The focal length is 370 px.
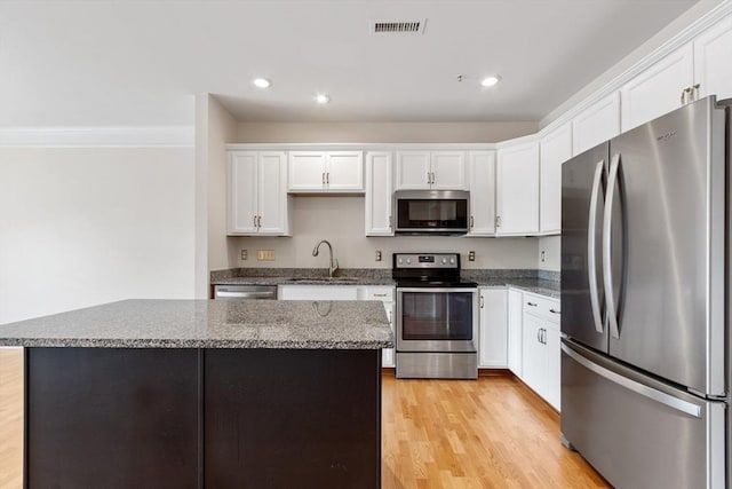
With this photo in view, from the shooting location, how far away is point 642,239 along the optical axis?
60.1 inches

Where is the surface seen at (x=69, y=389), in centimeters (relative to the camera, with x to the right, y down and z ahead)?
(-103, 51, 129)

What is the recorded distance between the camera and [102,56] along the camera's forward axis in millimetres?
2695

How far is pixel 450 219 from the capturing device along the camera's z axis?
3.63m

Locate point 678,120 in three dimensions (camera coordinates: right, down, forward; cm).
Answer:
(116, -46, 138)

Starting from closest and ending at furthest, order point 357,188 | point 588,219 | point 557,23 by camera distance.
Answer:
1. point 588,219
2. point 557,23
3. point 357,188

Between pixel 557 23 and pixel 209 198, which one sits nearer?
pixel 557 23

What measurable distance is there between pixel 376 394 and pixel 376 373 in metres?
0.07

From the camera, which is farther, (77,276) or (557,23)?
(77,276)

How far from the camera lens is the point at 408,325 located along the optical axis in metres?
3.41

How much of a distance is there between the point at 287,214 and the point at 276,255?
54 cm

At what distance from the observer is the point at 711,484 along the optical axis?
129cm

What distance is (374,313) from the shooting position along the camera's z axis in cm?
166

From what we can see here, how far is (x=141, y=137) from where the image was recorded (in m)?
4.31

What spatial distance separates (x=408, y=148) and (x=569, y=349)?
2.32 m

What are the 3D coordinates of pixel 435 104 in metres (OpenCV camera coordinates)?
(0.66, -1.33, 3.55)

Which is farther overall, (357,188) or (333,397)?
(357,188)

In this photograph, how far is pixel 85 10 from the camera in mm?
2166

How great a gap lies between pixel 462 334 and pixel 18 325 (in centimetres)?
302

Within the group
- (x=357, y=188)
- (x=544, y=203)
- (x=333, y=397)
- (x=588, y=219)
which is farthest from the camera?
(x=357, y=188)

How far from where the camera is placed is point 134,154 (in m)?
4.35

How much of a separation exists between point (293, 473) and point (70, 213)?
4600 mm

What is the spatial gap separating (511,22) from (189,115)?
125 inches
